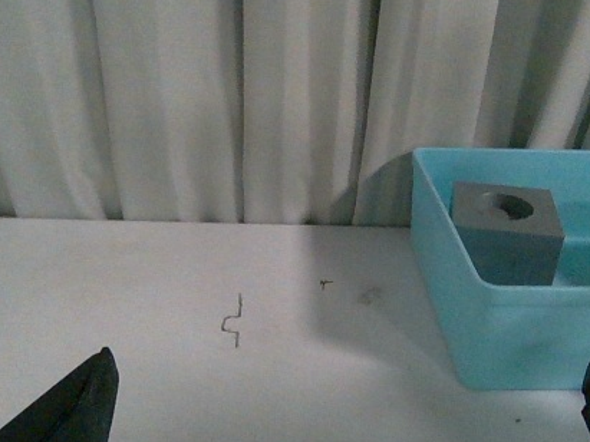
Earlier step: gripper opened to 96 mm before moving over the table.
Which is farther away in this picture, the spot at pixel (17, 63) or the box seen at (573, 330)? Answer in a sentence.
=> Of the pair the spot at pixel (17, 63) and the box seen at (573, 330), the one farther out is the spot at pixel (17, 63).
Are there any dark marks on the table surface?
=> Yes, a few.
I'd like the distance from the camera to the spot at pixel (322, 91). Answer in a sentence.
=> From the lens, the spot at pixel (322, 91) is about 547 millimetres away.
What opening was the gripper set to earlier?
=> 96 mm
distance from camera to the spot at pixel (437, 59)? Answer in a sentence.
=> The spot at pixel (437, 59) appears at a camera distance of 524 millimetres.
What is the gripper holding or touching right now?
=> Nothing that can be seen; there's only empty table between the fingers.
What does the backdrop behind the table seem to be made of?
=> It looks like pale fabric hanging in folds, like a curtain.
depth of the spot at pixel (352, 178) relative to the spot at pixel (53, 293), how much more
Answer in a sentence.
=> Subtracting the depth of the spot at pixel (53, 293) from that of the spot at pixel (352, 178) gives 85 millimetres.
